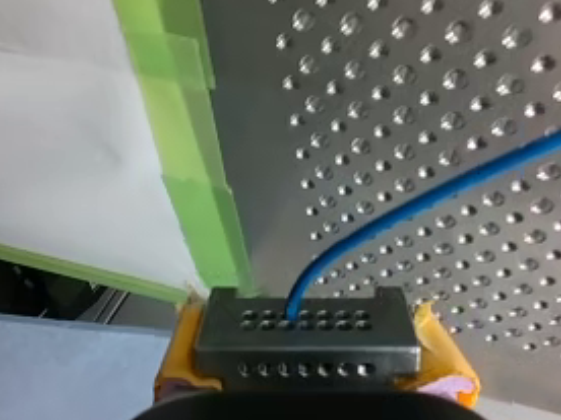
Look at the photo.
Check if the surface at (407, 19) is closer to camera than the white sheet seen at (15, 112).
Answer: yes
Check if the surface at (527, 366) is closer to camera than the surface at (37, 197).
Answer: yes
Check if the surface at (102, 252) is closer to camera than the surface at (399, 230).
Answer: no
Check if the surface at (151, 266) is closer to camera than the surface at (169, 189).
Answer: no
Please estimate how far the surface at (37, 197) lies from the white sheet seen at (15, 112).
Answer: ~7.8 centimetres
